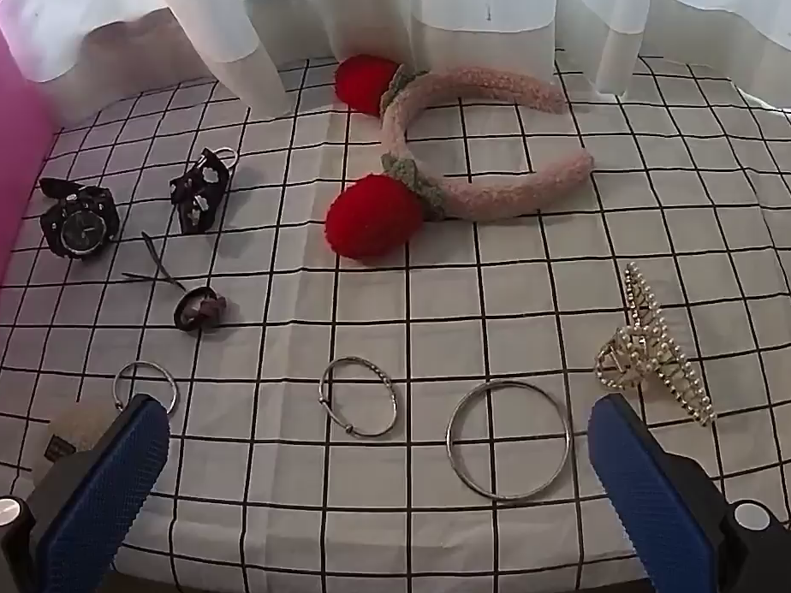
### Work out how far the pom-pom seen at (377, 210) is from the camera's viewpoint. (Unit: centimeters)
33.9cm

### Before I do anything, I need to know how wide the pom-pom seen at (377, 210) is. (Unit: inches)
2.5in

